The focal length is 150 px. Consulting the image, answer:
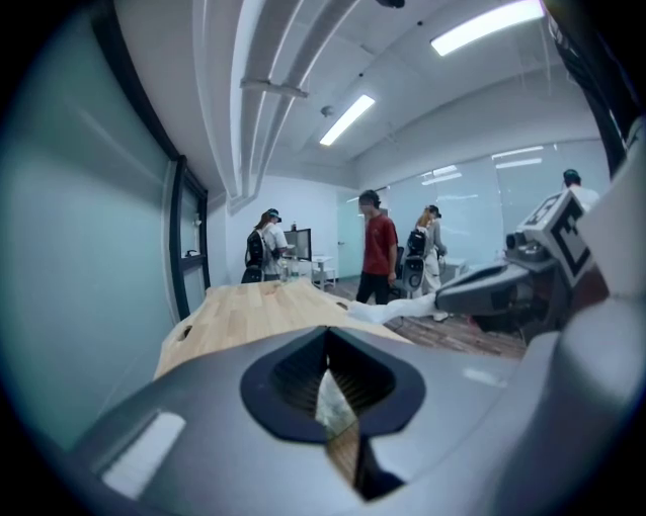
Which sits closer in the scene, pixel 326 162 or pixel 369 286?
pixel 369 286

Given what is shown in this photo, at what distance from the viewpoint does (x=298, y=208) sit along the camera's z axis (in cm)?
331.2

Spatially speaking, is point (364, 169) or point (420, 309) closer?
point (420, 309)

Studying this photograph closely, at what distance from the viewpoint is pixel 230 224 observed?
2.70 m

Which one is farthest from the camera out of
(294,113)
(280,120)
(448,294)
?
(294,113)

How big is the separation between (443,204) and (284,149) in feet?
11.69

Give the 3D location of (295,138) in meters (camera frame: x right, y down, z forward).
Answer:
(-0.613, -2.607, 2.772)

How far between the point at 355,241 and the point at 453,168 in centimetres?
278.5

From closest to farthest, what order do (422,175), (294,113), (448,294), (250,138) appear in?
(448,294), (250,138), (294,113), (422,175)

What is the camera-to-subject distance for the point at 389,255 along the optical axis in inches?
58.15

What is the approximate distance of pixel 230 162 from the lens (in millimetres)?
1436

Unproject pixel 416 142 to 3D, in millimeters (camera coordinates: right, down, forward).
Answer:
(1917, -2372, 2360)

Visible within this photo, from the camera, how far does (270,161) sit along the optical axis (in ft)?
9.63

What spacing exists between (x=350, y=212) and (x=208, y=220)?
3.28 metres

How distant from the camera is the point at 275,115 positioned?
33.92 inches

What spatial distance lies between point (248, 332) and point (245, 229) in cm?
282.1

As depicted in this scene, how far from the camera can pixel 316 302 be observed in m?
0.79

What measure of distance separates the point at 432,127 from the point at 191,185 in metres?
3.95

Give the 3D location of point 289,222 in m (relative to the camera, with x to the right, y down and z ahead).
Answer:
(-0.743, -0.786, 3.242)

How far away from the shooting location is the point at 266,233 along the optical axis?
5.768 feet

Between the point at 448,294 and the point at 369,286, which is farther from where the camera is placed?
the point at 369,286

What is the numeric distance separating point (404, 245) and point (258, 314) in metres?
3.22

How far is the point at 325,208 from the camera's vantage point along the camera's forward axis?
361.7cm
